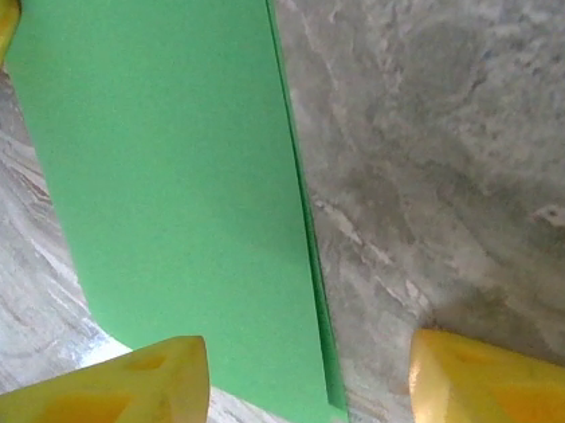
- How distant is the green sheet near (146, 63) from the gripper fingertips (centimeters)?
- approximately 7 centimeters
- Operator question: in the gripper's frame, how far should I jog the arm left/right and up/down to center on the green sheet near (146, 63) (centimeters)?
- left 3 centimeters, up 4 centimeters
